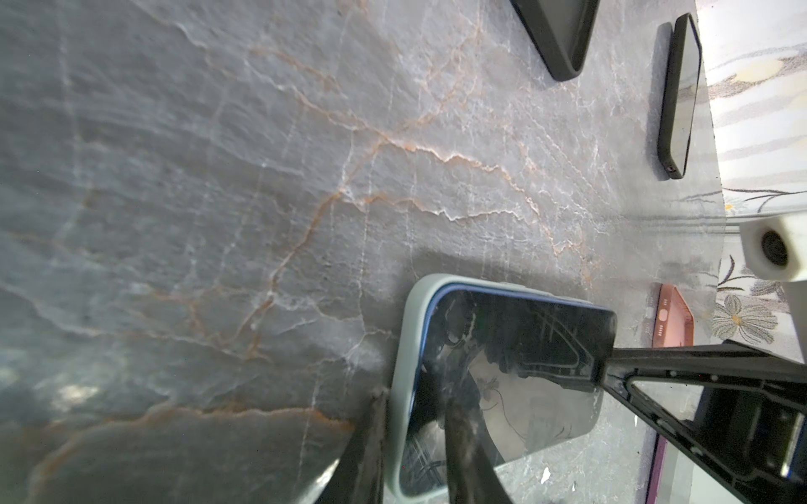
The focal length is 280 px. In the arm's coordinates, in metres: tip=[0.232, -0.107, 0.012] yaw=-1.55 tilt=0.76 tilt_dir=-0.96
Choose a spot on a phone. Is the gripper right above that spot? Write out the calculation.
Phone: at (502, 347)
Spot straight below the gripper: (410, 411)
Error right in the image ≈ 0.044 m
Error up in the image ≈ 0.011 m
Image right, in the arm's axes = (cos(yaw), sin(yaw)) = (cos(-1.55), sin(-1.55)) = (0.021, -1.000)
Image up, in the arm's axes = (-sin(yaw), cos(yaw)) = (1.000, 0.021)
Move = error right · image right + error up · image up = 0.044 · (0.021, -1.000) + 0.011 · (1.000, 0.021) = (0.012, -0.044) m
New position = tip + move = (0.232, -0.107) + (0.012, -0.044) = (0.244, -0.151) m
Length of the move = √(0.012² + (-0.044)²) = 0.046 m
Lined up (within 0.02 m)? 0.046 ≥ 0.02, so no
